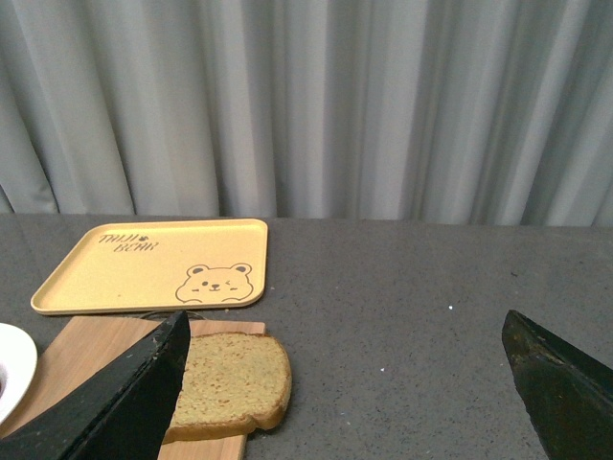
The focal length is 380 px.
What's the distance from my viewpoint to point x=299, y=229? Reply in plain English.
About 67.8 cm.
Need depth of point x=464, y=401 from the camera. Reply in plain English.
37.5 cm, roughly.
Let me know whether point x=276, y=110 is farther from the camera than 100 cm.
no
